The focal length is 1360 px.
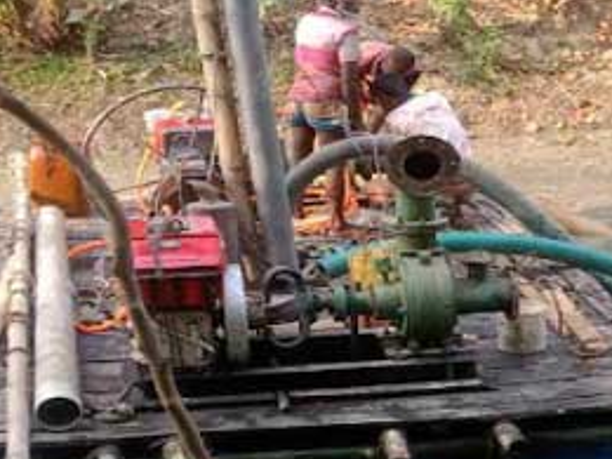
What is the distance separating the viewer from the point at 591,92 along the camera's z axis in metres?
10.9

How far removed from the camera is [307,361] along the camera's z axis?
4.81 m

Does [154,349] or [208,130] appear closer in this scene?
[154,349]

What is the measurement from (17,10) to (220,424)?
23.7ft

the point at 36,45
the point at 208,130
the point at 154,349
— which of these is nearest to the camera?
the point at 154,349

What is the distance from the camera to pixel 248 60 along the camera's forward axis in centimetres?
487

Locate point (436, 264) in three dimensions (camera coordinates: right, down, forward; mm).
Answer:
(439, 118, 4552)

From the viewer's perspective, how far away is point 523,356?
487 centimetres

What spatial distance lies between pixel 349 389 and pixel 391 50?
7.70 ft

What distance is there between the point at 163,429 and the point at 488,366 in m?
1.23

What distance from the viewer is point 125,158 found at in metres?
10.0

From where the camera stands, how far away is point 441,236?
16.8ft

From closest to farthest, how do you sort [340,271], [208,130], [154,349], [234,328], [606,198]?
[154,349] → [234,328] → [340,271] → [208,130] → [606,198]

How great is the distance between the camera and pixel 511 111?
10693 millimetres

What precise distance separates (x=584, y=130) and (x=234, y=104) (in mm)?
6021

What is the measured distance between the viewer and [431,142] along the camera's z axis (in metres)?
4.48

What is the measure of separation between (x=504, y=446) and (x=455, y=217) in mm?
2336

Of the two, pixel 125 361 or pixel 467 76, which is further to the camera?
pixel 467 76

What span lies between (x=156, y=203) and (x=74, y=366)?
1634mm

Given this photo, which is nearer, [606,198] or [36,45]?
[606,198]

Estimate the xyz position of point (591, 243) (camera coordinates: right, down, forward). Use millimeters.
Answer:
(1541, 75, 7250)

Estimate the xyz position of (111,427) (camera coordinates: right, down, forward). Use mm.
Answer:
(-599, 615, 4285)

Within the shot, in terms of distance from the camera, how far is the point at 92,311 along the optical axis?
17.4ft
